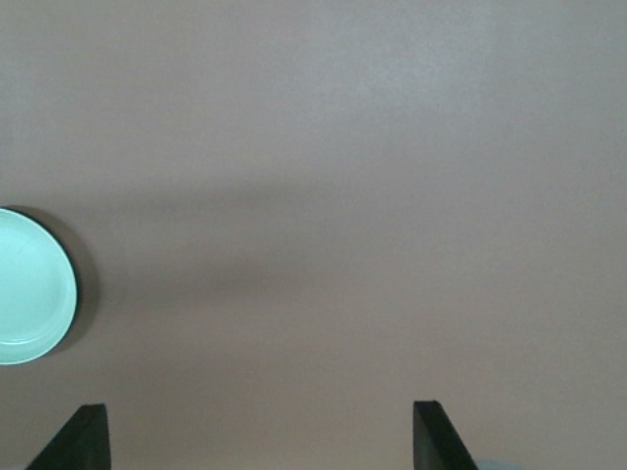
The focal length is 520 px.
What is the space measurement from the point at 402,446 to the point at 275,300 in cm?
25.9

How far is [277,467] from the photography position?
69.5cm

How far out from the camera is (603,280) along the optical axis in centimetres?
62.9

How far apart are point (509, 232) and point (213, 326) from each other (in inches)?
14.75

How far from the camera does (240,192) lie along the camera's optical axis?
60.5 cm

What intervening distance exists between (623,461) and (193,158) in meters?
0.669

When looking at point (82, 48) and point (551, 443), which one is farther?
point (551, 443)

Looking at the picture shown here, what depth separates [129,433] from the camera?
26.92 inches

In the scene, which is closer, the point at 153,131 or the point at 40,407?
the point at 153,131

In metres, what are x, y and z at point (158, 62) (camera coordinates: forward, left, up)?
(0.570, 0.174, 0.194)

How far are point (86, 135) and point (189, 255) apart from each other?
18.4 centimetres

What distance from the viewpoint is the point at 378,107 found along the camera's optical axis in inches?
22.87

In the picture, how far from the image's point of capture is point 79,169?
60.0cm

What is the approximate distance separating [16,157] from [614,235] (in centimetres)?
71.0

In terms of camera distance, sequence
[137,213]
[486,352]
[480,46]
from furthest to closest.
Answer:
[486,352], [137,213], [480,46]

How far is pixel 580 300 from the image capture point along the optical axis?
635 millimetres

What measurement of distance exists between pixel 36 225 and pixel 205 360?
10.33 inches

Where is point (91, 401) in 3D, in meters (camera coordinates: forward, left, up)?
(0.673, 0.291, -0.218)

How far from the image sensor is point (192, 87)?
1.890 ft

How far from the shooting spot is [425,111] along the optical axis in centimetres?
58.2

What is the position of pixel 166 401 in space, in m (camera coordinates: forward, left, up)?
(0.672, 0.191, -0.216)

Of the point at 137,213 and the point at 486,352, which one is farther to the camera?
the point at 486,352

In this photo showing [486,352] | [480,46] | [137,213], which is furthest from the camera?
[486,352]
